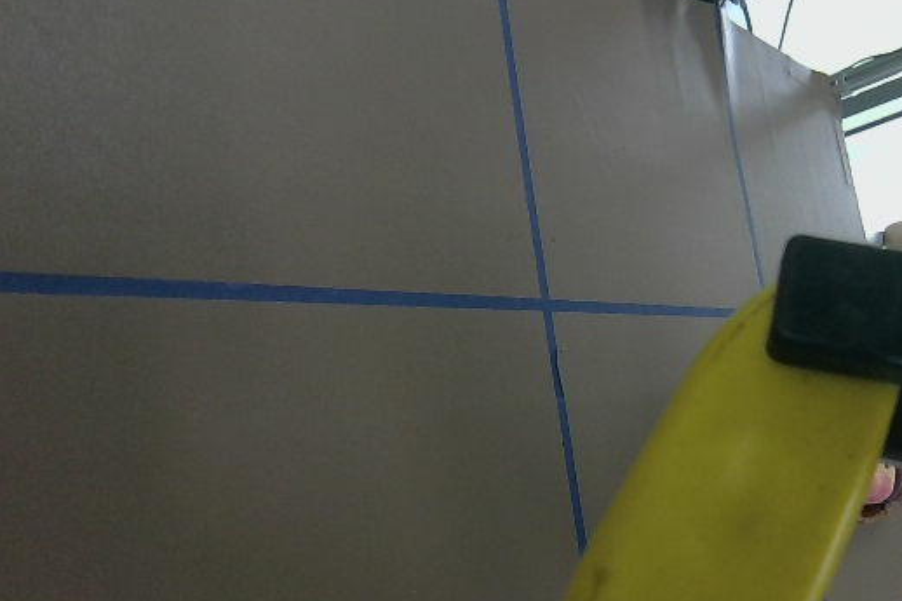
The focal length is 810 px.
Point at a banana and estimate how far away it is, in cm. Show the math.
Position in the image: (704, 573)
Endpoints: (617, 497), (830, 581)
Size in pixels = √((830 − 617)² + (581 − 497)²) = 229 px
True size ≈ 3.6 cm
Distance from the camera = focal length × true size ÷ size in pixels = 810 × 3.6 ÷ 229 = 12.7 cm
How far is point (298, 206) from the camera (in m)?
0.503
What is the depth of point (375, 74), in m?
0.574
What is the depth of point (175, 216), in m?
0.442
